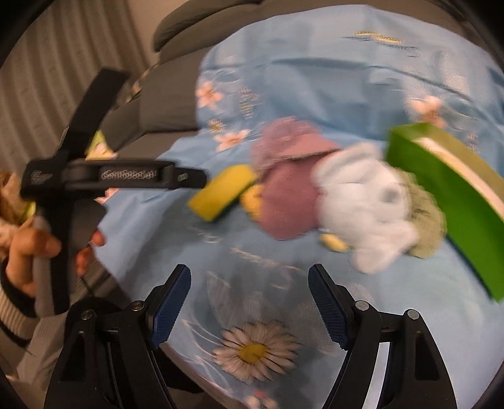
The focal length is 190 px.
The true length of the sponge at <235, 179>, not its pixel size, is 9.7 centimeters.
The estimated depth of the sponge at <235, 179> from the camera is 25.8 centimeters.
